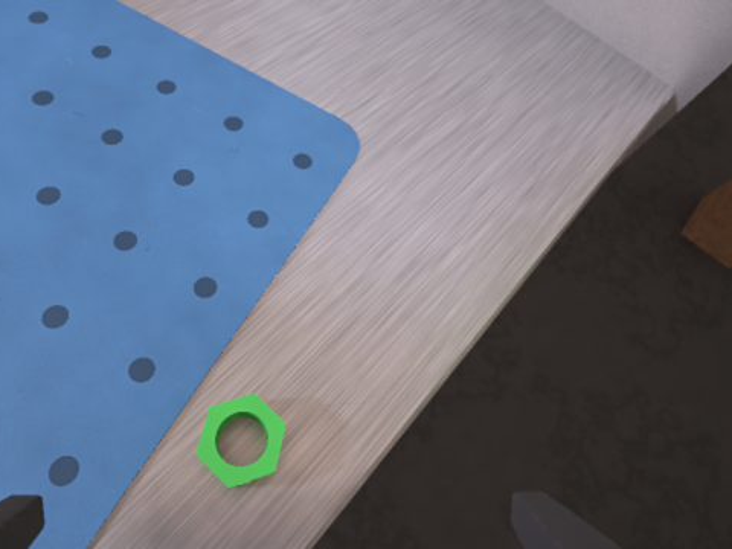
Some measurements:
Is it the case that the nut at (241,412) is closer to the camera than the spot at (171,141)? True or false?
true
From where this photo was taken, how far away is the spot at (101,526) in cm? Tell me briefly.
Along the camera's viewing axis, the spot at (101,526) is 13.9 centimeters out.
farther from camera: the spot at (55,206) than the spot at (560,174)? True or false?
false
